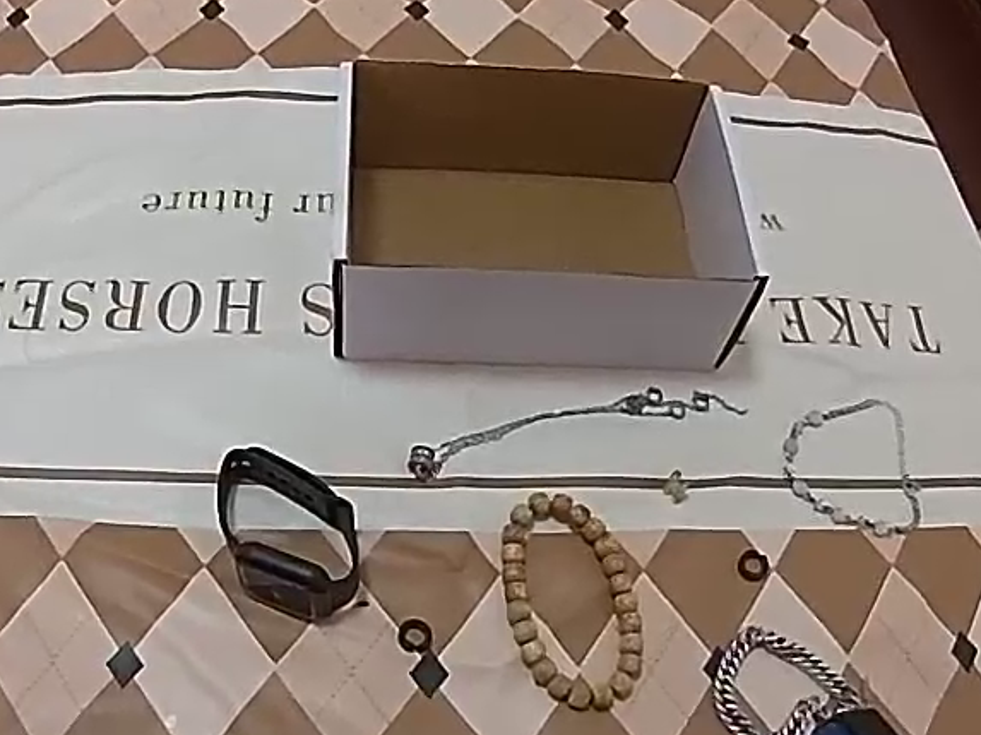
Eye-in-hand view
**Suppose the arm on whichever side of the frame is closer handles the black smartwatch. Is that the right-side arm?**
no

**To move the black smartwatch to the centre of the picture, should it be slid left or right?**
right

